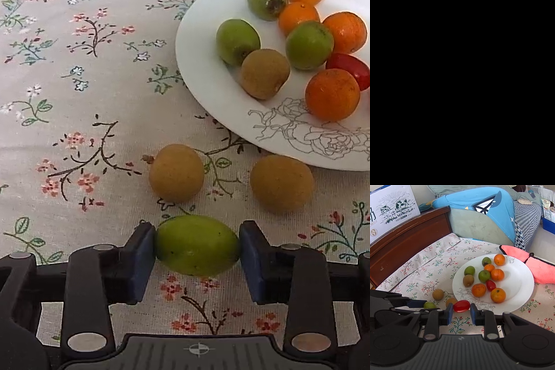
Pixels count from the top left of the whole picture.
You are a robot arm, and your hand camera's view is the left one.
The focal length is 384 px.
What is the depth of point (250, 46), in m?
0.229
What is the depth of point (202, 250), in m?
0.138
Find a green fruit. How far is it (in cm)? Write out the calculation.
Position in the image: (197, 245)
Edge pixels: (195, 276), (200, 215)
Apparent size = √((200 − 195)² + (276 − 215)²) = 61 px
True size ≈ 2.4 cm
Depth = focal length × true size ÷ apparent size = 384 × 2.4 ÷ 61 = 15.1 cm
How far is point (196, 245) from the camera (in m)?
0.138
